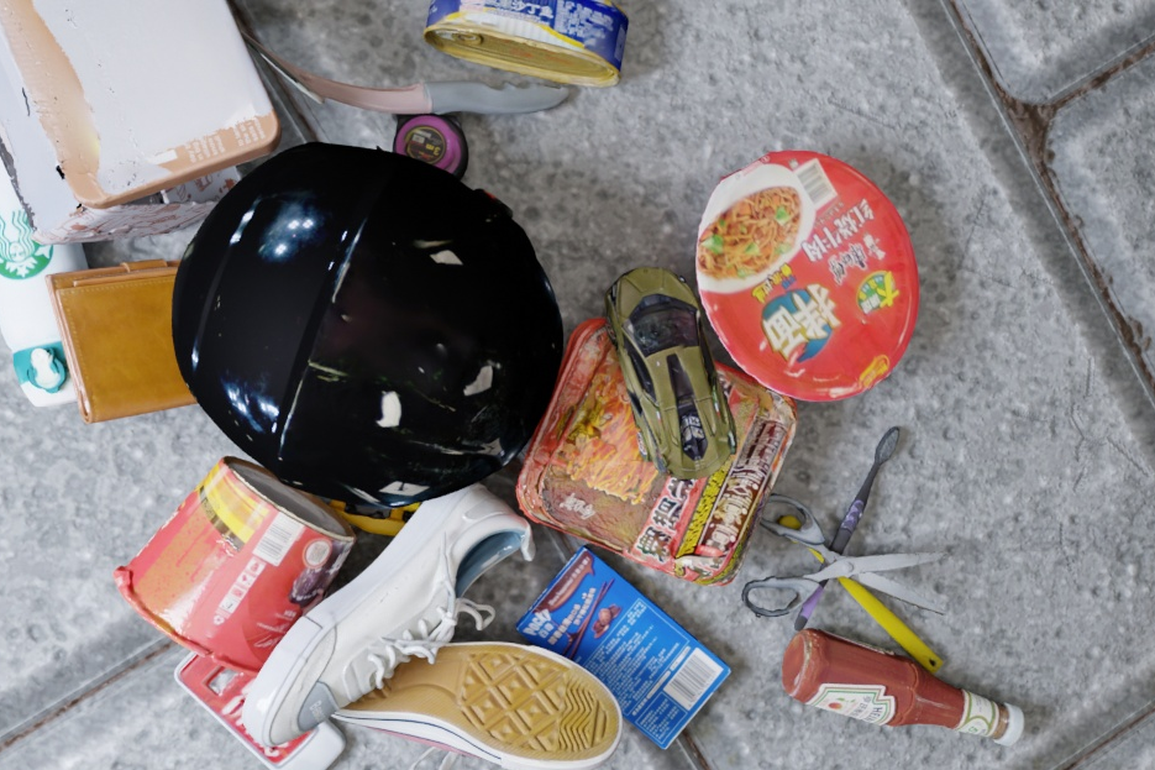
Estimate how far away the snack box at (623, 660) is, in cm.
90.4
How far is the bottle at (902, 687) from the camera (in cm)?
92.9
